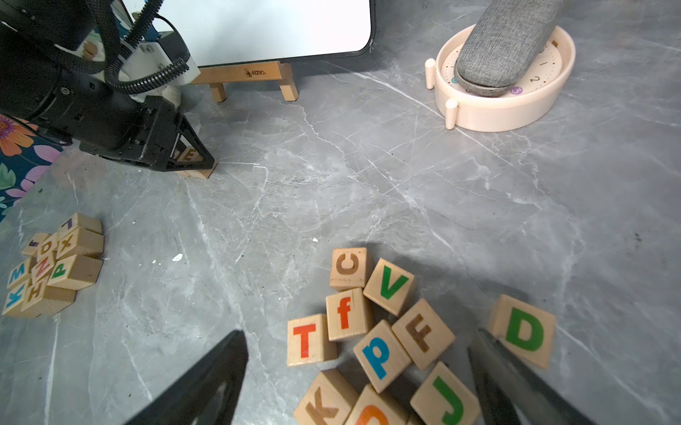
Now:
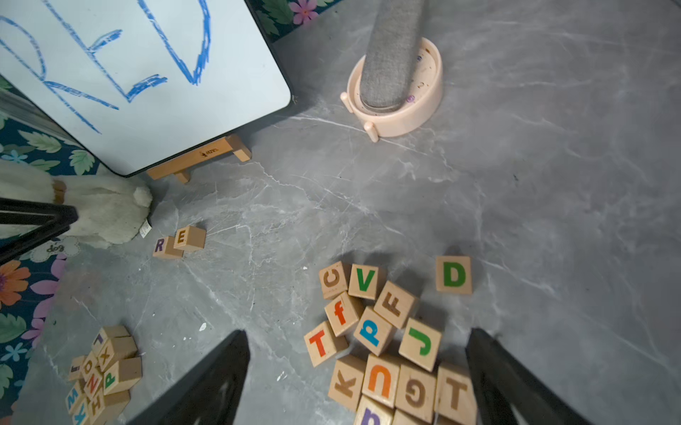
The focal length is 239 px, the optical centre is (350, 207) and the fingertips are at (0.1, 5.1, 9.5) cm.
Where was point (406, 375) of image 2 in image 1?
out of view
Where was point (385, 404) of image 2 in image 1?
out of view
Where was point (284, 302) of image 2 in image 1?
[277, 269]
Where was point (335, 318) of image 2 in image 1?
[336, 316]
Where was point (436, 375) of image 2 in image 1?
out of view
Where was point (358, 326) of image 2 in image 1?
[364, 340]
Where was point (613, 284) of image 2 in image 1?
out of view
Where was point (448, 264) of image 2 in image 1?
[518, 313]
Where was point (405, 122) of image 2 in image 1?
[498, 117]
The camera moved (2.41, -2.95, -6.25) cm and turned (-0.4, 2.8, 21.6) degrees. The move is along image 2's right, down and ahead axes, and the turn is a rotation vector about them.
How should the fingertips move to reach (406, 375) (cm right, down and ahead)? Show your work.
Match in image 1: out of view, so can't triangulate
Depth by eye: about 20.2 cm
Right of the camera: about 4.8 cm
Down from the camera: about 13.3 cm
Offset = (right, down, depth) - fingertips = (4.8, 13.3, 20.2) - (0.1, 5.1, 9.5) = (4.7, 8.2, 10.7) cm
Between the fingers? no
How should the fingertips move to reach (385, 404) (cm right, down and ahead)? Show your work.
Match in image 1: out of view, so can't triangulate
Depth by eye: about 20.5 cm
Right of the camera: about 3.0 cm
Down from the camera: about 15.9 cm
Offset = (right, down, depth) - fingertips = (3.0, 15.9, 20.5) - (0.1, 5.1, 9.5) = (2.9, 10.8, 11.0) cm
Between the fingers? no
